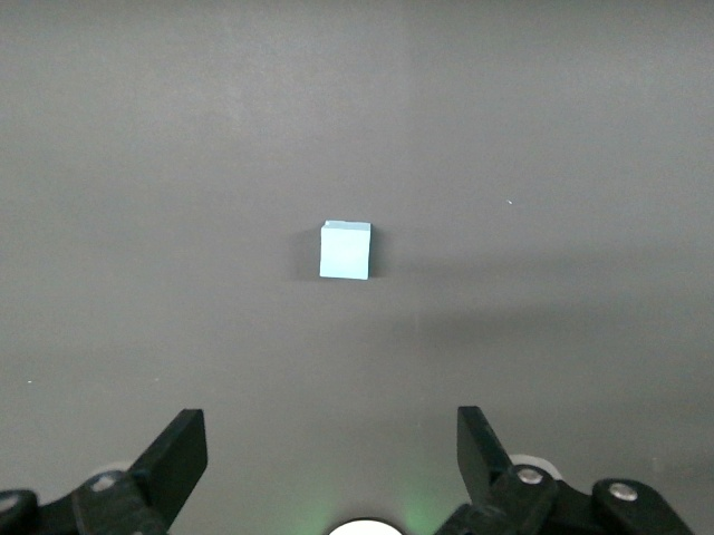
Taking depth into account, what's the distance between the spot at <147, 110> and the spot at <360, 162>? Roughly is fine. 27 cm
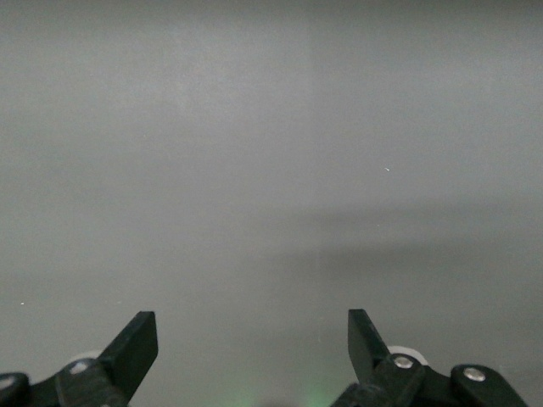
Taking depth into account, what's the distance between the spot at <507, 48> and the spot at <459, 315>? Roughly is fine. 47 cm
